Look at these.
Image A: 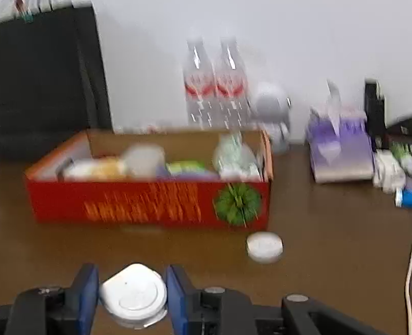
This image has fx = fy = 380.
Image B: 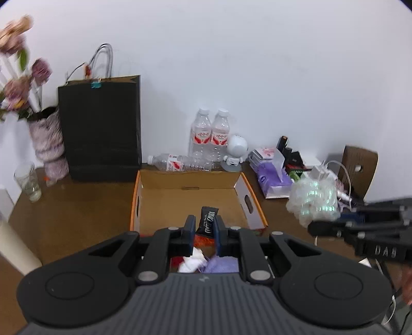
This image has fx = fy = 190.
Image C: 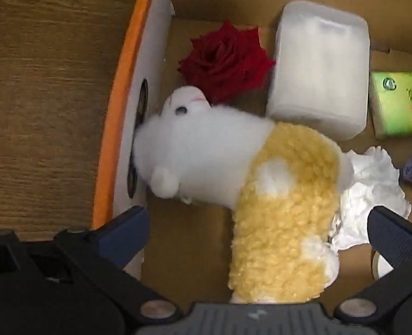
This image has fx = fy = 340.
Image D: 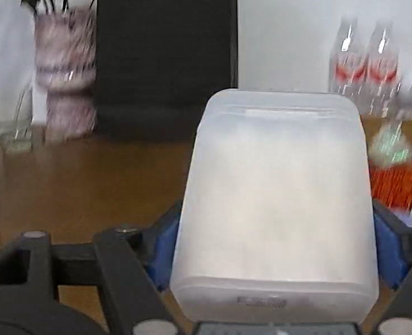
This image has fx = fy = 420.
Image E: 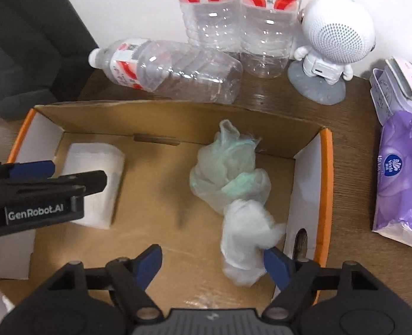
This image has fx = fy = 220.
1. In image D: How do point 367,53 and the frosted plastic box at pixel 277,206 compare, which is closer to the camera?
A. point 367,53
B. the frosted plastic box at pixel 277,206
B. the frosted plastic box at pixel 277,206
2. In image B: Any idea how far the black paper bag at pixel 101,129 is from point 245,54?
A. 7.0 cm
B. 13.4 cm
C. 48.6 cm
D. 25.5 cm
C. 48.6 cm
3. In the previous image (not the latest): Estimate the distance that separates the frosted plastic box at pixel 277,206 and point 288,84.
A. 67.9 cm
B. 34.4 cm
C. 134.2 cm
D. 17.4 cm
A. 67.9 cm
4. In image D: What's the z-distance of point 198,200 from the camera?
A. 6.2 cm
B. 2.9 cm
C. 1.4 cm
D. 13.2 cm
D. 13.2 cm
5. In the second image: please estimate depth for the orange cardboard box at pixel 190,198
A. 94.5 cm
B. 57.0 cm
B. 57.0 cm
